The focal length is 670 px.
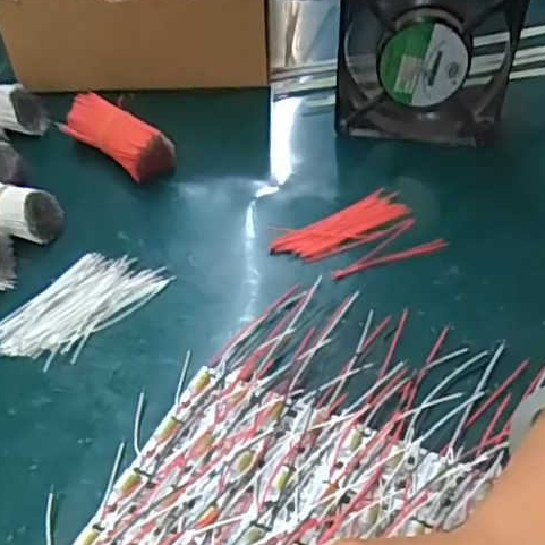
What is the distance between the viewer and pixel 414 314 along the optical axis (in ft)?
1.317

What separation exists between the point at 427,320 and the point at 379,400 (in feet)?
0.227

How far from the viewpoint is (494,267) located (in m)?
0.430

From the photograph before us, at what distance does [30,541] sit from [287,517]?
0.122m

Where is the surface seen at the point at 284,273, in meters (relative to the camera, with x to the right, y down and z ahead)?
(0.008, 0.002, 0.431)

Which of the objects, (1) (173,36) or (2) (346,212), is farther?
(1) (173,36)

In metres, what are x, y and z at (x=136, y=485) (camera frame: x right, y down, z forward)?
(-0.066, 0.104, 0.315)

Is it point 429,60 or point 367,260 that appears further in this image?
point 429,60

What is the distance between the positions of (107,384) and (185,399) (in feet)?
0.154

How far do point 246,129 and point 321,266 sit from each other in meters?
0.215

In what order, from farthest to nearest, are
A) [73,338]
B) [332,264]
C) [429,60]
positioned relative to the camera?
[429,60] → [332,264] → [73,338]

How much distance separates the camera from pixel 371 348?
1.248 ft

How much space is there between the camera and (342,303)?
1.323 ft

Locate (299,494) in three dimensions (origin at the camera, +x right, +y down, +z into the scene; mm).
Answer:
(13, 108, 315)

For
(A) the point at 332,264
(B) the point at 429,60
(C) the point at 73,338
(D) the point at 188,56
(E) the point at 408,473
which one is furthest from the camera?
(D) the point at 188,56

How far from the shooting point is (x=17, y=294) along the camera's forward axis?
0.419 m

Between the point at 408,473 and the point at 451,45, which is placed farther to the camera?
the point at 451,45

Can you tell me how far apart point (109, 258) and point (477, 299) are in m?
0.234

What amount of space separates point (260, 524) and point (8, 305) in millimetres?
213

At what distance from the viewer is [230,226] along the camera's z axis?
46.6cm

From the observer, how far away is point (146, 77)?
1.843 ft

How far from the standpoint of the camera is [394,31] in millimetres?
471

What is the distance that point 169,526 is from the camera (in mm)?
302
